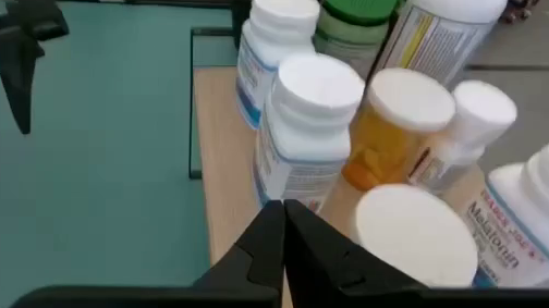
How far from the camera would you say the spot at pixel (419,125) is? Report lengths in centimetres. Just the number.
18.1
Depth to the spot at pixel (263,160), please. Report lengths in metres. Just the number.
0.184
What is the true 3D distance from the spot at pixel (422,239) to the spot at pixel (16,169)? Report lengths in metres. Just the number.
0.391
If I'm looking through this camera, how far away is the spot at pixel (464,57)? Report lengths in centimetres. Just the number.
23.0
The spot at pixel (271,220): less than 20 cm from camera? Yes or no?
yes
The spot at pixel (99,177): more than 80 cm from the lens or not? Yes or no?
no
